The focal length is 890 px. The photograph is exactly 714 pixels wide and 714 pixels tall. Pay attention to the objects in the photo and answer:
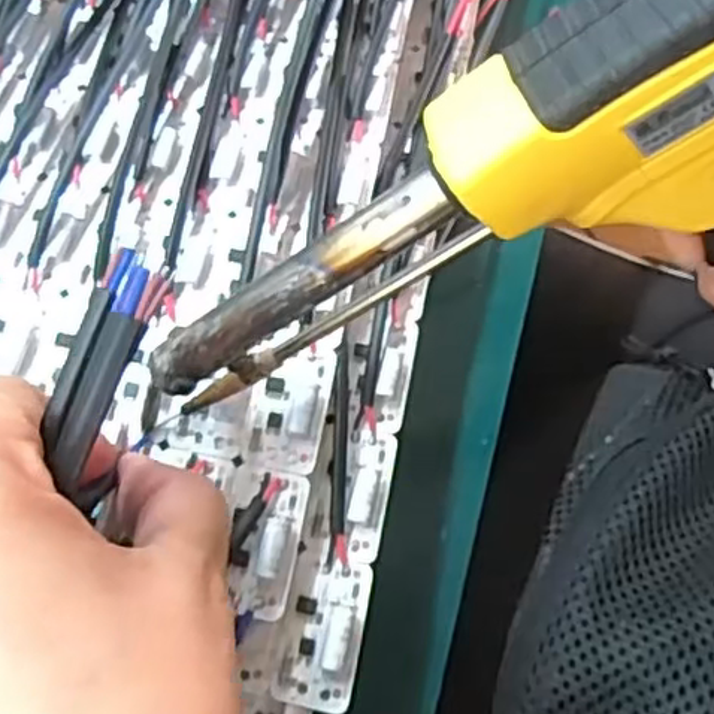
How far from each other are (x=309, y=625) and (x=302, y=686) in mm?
13

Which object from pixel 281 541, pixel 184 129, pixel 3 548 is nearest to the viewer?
pixel 3 548

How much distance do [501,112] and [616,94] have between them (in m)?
0.021

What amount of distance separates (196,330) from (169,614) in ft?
0.219

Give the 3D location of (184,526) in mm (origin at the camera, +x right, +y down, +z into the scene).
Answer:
(-35, 33, 188)

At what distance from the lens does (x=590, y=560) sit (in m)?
0.303

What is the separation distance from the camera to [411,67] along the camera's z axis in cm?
30.0

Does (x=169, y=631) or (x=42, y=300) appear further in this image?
(x=42, y=300)

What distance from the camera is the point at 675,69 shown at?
0.493ft

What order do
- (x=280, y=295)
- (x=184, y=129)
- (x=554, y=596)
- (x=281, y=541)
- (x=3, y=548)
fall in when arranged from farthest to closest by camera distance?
(x=554, y=596) → (x=184, y=129) → (x=281, y=541) → (x=280, y=295) → (x=3, y=548)

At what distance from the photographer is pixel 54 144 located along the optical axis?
0.857 feet

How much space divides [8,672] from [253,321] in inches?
3.37

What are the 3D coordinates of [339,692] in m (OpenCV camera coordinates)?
(-0.004, 0.078, 0.233)

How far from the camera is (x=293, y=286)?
0.193 meters

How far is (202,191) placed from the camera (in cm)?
25.9

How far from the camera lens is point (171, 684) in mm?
150

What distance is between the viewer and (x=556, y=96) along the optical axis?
15.6 centimetres

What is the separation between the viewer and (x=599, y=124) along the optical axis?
6.19 inches

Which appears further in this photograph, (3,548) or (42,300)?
(42,300)

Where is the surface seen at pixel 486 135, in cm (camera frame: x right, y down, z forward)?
(2.4, -4.2, 16.2)

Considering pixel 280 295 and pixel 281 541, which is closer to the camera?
pixel 280 295

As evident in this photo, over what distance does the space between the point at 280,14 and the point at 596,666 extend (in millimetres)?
227
